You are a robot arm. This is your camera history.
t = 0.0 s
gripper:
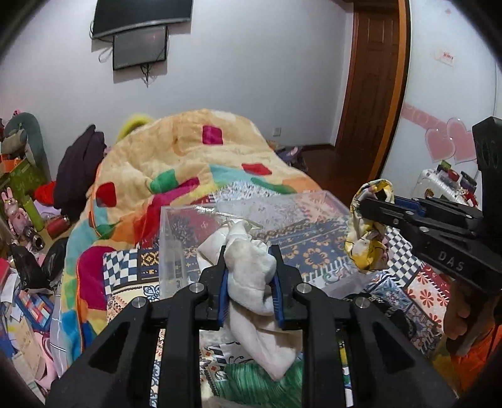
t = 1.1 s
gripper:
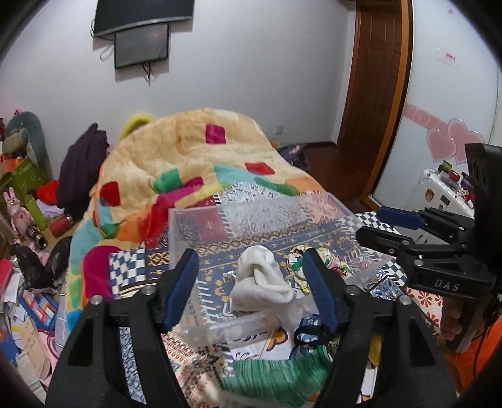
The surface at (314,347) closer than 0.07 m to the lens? no
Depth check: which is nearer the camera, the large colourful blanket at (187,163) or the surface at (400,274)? surface at (400,274)
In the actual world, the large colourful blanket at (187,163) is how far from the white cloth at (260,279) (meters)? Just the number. 0.507
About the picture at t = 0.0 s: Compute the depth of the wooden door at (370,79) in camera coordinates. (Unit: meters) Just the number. 1.397
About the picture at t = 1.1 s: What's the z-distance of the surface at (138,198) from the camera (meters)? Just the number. 0.539
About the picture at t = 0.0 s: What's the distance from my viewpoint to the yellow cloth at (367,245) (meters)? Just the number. 0.150
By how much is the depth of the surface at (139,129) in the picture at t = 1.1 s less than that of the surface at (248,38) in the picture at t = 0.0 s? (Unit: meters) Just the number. 0.468
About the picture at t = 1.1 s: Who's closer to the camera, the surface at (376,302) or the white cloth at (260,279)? surface at (376,302)
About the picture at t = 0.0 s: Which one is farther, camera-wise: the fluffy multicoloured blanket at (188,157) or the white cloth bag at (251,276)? fluffy multicoloured blanket
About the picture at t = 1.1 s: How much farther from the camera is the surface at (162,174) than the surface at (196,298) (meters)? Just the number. 0.364
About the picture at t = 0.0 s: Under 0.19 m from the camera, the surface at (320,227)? no
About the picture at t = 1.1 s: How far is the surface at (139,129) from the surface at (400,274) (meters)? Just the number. 0.937
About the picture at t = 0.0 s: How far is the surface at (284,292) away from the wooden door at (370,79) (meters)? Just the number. 2.222
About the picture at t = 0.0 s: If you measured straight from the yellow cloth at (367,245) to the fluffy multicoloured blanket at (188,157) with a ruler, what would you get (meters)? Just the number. 0.591
